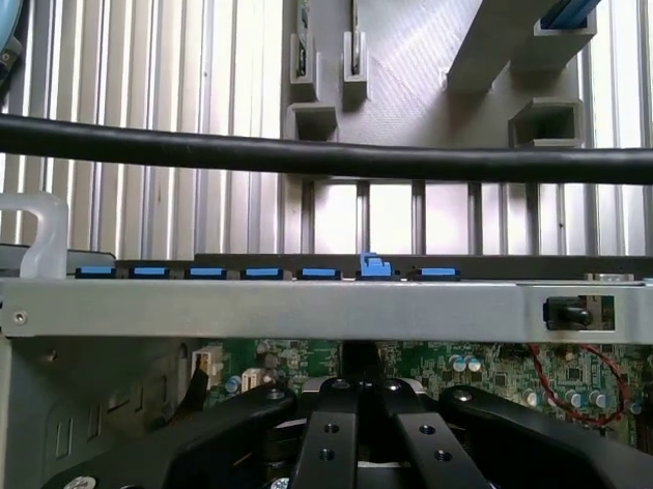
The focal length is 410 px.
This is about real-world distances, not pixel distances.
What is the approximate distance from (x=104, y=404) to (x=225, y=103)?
0.218 metres

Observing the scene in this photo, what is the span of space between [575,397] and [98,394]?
26.4cm

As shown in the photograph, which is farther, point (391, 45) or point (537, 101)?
point (391, 45)

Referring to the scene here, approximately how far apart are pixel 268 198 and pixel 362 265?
0.517ft

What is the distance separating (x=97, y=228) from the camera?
299 mm

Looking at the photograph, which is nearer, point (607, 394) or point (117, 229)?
point (607, 394)

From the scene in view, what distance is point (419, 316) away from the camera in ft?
0.381

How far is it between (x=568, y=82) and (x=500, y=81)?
47mm

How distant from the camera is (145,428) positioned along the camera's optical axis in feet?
0.701

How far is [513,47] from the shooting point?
231 millimetres

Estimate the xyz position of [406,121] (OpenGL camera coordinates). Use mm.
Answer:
(57, 87, -288)

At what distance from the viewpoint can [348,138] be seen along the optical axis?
0.291m

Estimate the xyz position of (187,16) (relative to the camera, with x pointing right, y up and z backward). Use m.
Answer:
(-0.107, 0.176, -0.312)

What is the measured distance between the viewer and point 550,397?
0.250 meters

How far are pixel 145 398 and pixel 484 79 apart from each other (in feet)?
0.932

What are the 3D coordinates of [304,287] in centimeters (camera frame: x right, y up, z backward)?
(-0.6, -1.2, -11.8)

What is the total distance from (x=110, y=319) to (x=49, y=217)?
2.68 inches

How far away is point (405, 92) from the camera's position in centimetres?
28.9

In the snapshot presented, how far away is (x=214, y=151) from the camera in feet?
0.277

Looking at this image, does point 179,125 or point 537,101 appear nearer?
point 537,101

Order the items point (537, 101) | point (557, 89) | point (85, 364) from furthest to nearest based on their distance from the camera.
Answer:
point (557, 89) > point (537, 101) > point (85, 364)

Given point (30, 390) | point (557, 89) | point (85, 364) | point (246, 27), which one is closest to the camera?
point (30, 390)

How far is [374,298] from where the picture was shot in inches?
4.61
